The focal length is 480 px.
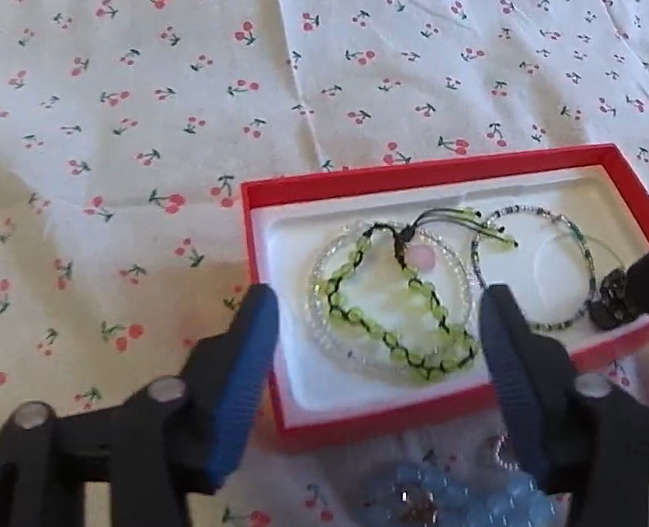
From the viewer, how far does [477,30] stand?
0.976 ft

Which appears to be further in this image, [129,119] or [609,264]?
[129,119]

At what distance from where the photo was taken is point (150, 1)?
262 millimetres

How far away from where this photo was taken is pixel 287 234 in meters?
0.182

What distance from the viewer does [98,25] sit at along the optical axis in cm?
25.8

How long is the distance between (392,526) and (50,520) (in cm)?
14.3

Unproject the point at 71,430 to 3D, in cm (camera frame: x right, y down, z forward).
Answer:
(-4.8, 3.3, 7.8)

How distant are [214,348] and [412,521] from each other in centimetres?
12.4

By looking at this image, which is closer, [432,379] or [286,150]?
[432,379]

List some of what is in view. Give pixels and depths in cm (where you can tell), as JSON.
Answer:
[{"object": "clear bead bracelet", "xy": [319, 310]}, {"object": "blue bead bracelet", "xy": [457, 511]}, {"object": "thin multicoloured bead bracelet", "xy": [585, 253]}, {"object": "red box", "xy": [643, 206], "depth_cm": 18.5}, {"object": "cherry-print cloth", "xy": [85, 115], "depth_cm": 24.5}, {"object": "black clip", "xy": [612, 297], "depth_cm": 17.2}]

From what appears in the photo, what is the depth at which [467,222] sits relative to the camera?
19.3cm

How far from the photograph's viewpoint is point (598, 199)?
0.662ft

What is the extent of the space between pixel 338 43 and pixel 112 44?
0.148m

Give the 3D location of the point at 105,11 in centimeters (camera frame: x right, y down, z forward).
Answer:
(-14.9, -15.6, 25.8)

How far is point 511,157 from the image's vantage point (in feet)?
0.620

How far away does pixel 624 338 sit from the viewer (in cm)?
15.6

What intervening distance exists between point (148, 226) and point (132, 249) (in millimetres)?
15

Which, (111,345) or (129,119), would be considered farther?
(129,119)
